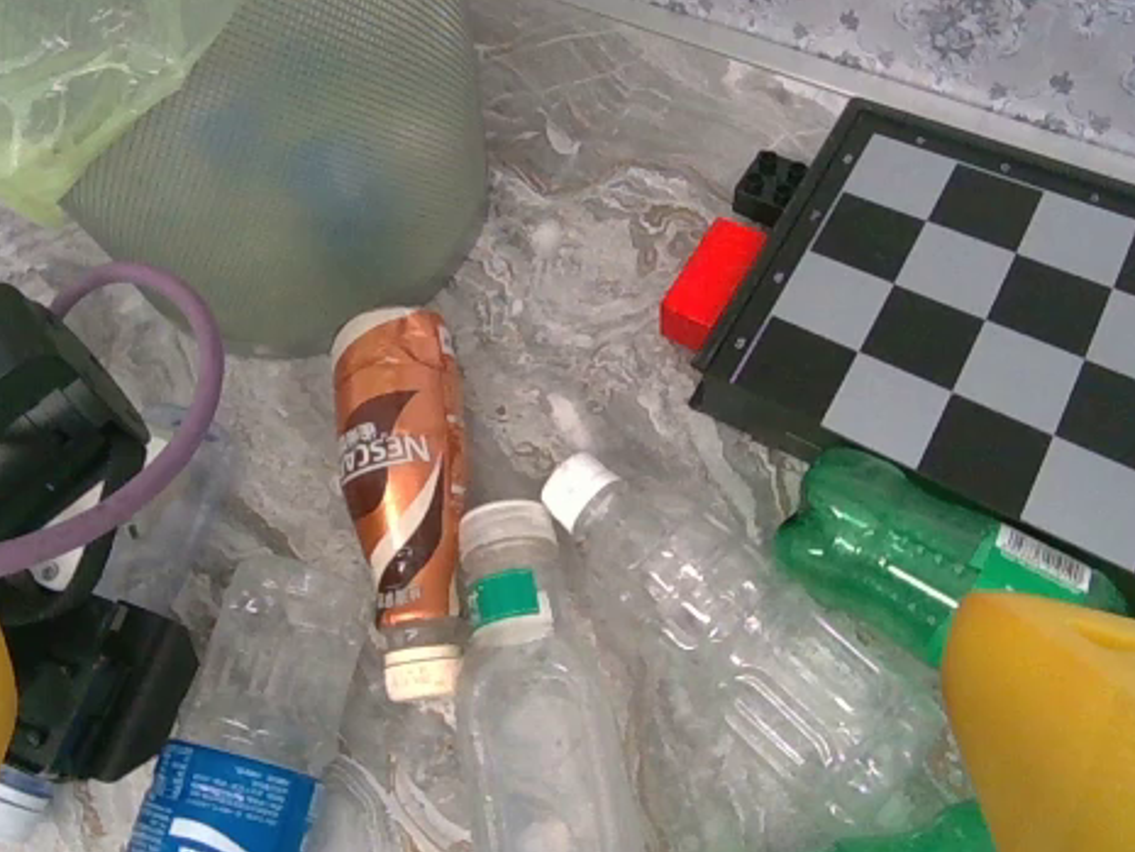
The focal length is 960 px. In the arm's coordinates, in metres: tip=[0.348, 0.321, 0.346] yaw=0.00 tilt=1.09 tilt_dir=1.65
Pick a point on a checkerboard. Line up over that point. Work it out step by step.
Checkerboard: at (1004, 321)
Where the gripper would land: below the image
Offset right in the image ≈ 0.188 m
Offset up in the image ≈ 0.201 m
Image right, in the arm's axes = (cos(yaw), sin(yaw)) = (cos(0.00), sin(0.00)) = (1.000, 0.000)
Image up, in the arm's axes = (-sin(yaw), cos(yaw)) = (0.000, 1.000)
Move = offset right × image right + offset up × image up = 0.188 × (1.000, 0.000) + 0.201 × (0.000, 1.000) = (0.188, 0.201) m
New position = tip + move = (0.348, 0.321) + (0.188, 0.201) = (0.536, 0.522) m
Distance to move = √(0.188² + 0.201²) = 0.275 m
Lined up before the move (within 0.02 m)? 0.275 ≥ 0.02, so no
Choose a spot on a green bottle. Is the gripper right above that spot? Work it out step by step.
Green bottle: at (879, 548)
Where the gripper would land: below the image
Offset right in the image ≈ 0.109 m
Offset up in the image ≈ 0.104 m
Image right, in the arm's axes = (cos(yaw), sin(yaw)) = (cos(0.00), sin(0.00)) = (1.000, 0.000)
Image up, in the arm's axes = (-sin(yaw), cos(yaw)) = (0.000, 1.000)
Move = offset right × image right + offset up × image up = 0.109 × (1.000, 0.000) + 0.104 × (0.000, 1.000) = (0.109, 0.104) m
New position = tip + move = (0.348, 0.321) + (0.109, 0.104) = (0.457, 0.425) m
Distance to move = √(0.109² + 0.104²) = 0.151 m
Lined up (within 0.02 m)? 0.151 ≥ 0.02, so no
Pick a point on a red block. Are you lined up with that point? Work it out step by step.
Red block: at (716, 272)
Where the gripper would land: below the image
Offset right in the image ≈ 0.074 m
Offset up in the image ≈ 0.250 m
Image right, in the arm's axes = (cos(yaw), sin(yaw)) = (cos(0.00), sin(0.00)) = (1.000, 0.000)
Image up, in the arm's axes = (-sin(yaw), cos(yaw)) = (0.000, 1.000)
Move = offset right × image right + offset up × image up = 0.074 × (1.000, 0.000) + 0.250 × (0.000, 1.000) = (0.074, 0.250) m
New position = tip + move = (0.348, 0.321) + (0.074, 0.250) = (0.422, 0.571) m
Distance to move = √(0.074² + 0.250²) = 0.261 m
Lined up (within 0.02 m)? 0.261 ≥ 0.02, so no
